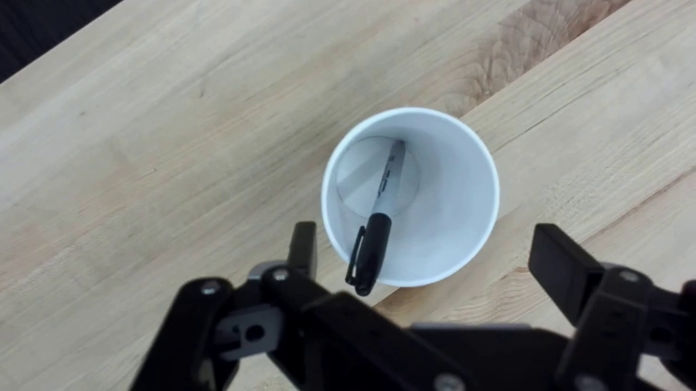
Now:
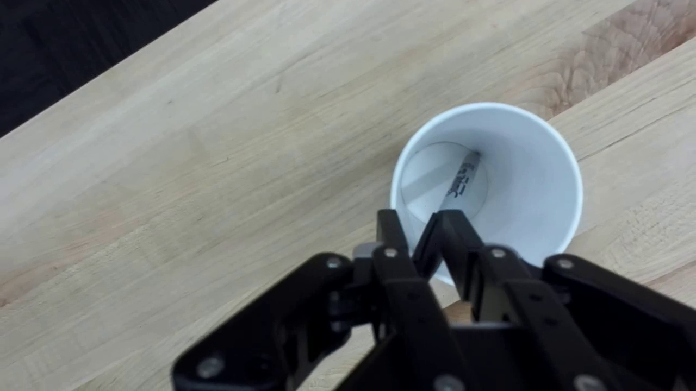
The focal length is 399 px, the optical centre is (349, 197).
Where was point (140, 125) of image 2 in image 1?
[50, 140]
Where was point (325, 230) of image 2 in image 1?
[267, 233]
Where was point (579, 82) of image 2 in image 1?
[498, 71]
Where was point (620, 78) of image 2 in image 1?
[534, 66]
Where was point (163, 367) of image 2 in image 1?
[109, 388]
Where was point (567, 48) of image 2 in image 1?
[485, 38]
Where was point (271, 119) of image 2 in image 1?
[197, 124]
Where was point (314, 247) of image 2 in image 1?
[255, 251]
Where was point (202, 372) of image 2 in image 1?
on the gripper
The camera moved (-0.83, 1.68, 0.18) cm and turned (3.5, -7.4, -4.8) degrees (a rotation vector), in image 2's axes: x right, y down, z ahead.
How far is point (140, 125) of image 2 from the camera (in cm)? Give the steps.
Match in image 1: (50, 140)
Lens distortion: small
With the camera's turn undone = (50, 140) rotated by (-3.5, 7.4, 4.8) degrees = (130, 148)
Parallax in y = 148 - 125 = 23 px
Pixels from centre = 148 - 197 = -49 px
Depth = (focal length · move down - pixels from centre · move ahead) / parallax = (399 · 1.68 - (-49) · 0.18) / 23 = (670.32 - (-8.82)) / 23 = 679.14 / 23 = 29.5 cm
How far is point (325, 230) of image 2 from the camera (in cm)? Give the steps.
Match in image 1: (267, 233)
Lens distortion: small
With the camera's turn undone = (267, 233) rotated by (-3.5, 7.4, 4.8) degrees = (315, 252)
Parallax in y = 252 - 230 = 22 px
Pixels from centre = 252 - 197 = 55 px
Depth = (focal length · move down - pixels from centre · move ahead) / parallax = (399 · 1.68 - 55 · 0.18) / 22 = (670.32 - 9.9) / 22 = 660.42 / 22 = 30.0 cm
